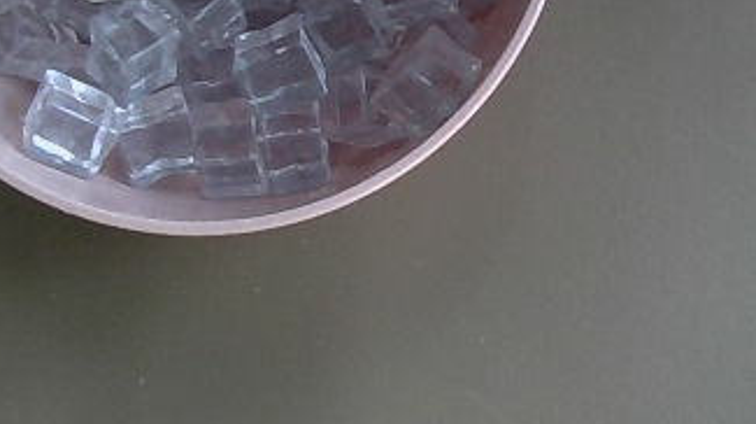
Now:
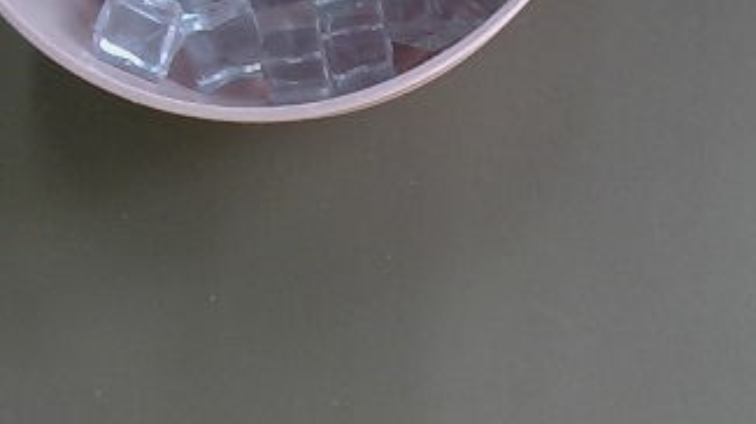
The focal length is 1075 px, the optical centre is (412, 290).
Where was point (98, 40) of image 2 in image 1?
[28, 134]
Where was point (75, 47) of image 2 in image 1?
[0, 146]
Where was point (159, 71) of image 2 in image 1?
[90, 166]
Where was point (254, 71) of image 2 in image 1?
[188, 165]
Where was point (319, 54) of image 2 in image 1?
[254, 156]
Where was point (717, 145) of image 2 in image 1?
[646, 241]
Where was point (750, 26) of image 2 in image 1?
[678, 125]
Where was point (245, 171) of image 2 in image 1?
[176, 256]
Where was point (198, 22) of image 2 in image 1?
[132, 117]
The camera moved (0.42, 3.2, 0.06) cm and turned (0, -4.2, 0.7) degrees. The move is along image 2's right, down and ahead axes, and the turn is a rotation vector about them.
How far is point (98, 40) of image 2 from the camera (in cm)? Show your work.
Same point in image 1: (28, 134)
Lens distortion: small
Without the rotation = (28, 134) rotated by (0, 4.2, -0.7) degrees = (113, 142)
Parallax in y = 142 - 40 = 102 px
Pixels from centre = 142 - 290 = -148 px
Depth = (focal length · move down - pixels from centre · move ahead) / parallax = (1075 · 3.2 - (-148) · 0.06) / 102 = (3440 - (-8.88)) / 102 = 3448.88 / 102 = 33.8 cm
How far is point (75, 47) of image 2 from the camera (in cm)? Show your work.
Same point in image 1: (0, 146)
Lens distortion: small
Without the rotation = (0, 146) rotated by (0, 4.2, -0.7) degrees = (86, 154)
Parallax in y = 154 - 47 = 107 px
Pixels from centre = 154 - 290 = -136 px
Depth = (focal length · move down - pixels from centre · move ahead) / parallax = (1075 · 3.2 - (-136) · 0.06) / 107 = (3440 - (-8.16)) / 107 = 3448.16 / 107 = 32.2 cm
